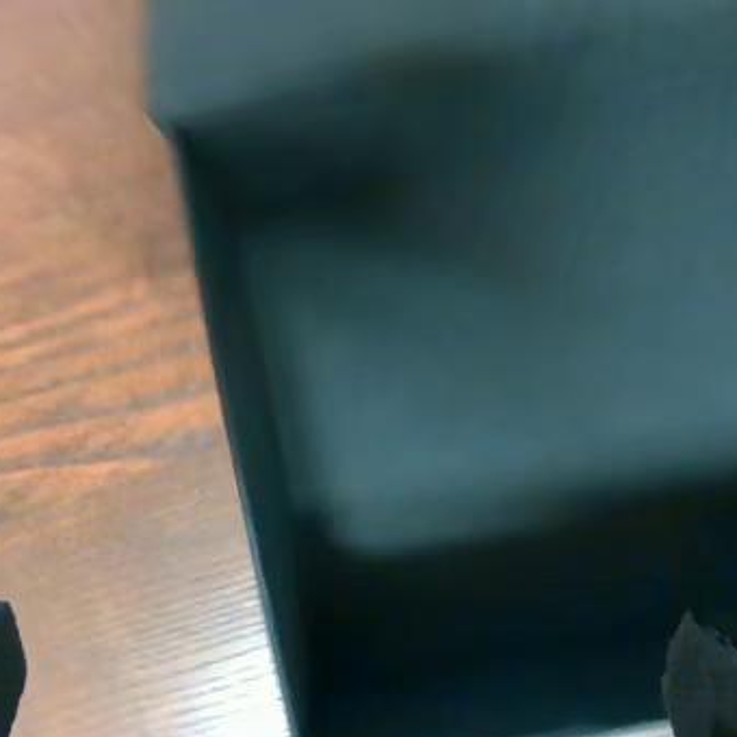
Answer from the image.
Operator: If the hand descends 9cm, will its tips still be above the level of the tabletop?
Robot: yes
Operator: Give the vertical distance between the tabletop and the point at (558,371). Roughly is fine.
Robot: Its height is 0cm.
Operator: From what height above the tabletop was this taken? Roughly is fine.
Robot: The camera is at 26cm.
